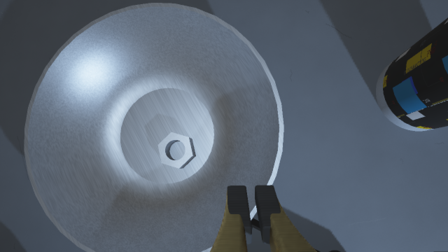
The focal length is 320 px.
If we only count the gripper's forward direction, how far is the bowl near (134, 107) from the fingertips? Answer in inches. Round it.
~6 in
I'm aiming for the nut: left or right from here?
left
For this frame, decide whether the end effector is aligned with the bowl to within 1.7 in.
no
